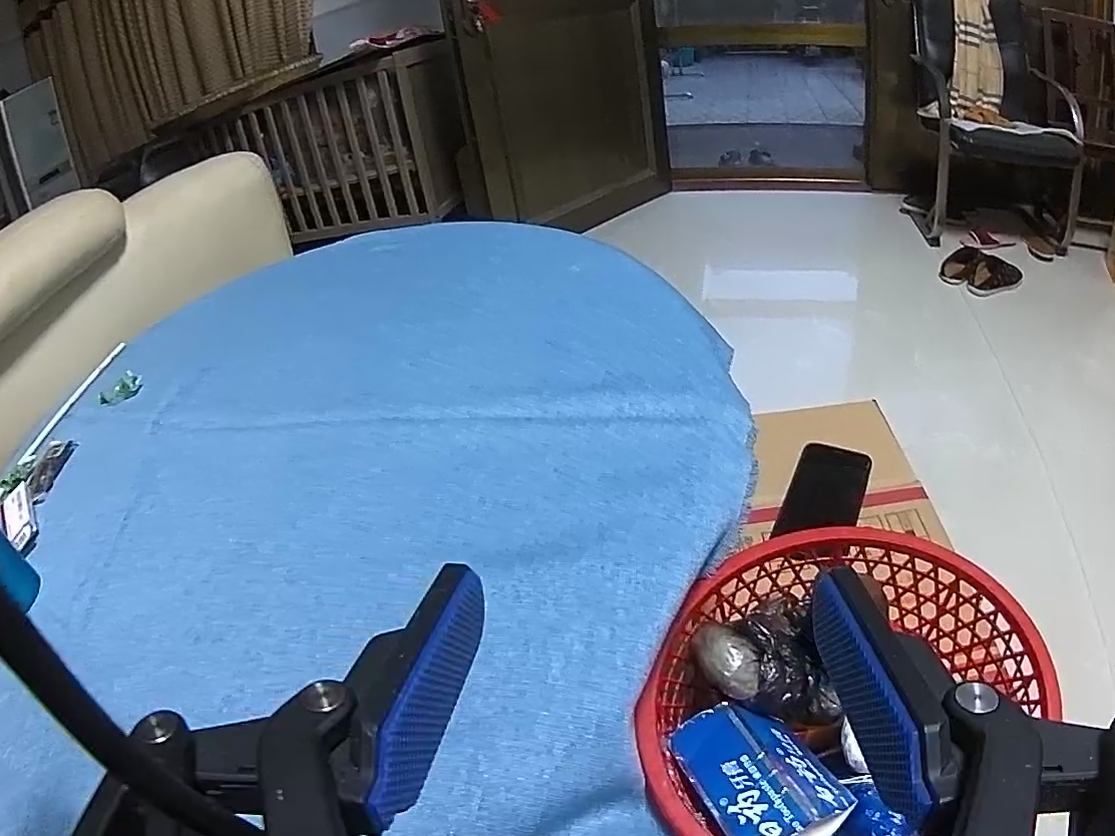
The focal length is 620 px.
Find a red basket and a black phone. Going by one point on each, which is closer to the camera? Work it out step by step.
Red basket: pixel (936, 595), depth ~ 36.4 cm
Black phone: pixel (830, 478), depth ~ 58.7 cm
Comparison: 36.4 < 58.7
Closer: red basket
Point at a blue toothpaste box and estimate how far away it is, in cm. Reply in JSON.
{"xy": [774, 799], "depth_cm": 25.6}
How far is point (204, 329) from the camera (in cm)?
65.3
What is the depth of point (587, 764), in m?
0.244
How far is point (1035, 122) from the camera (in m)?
1.943
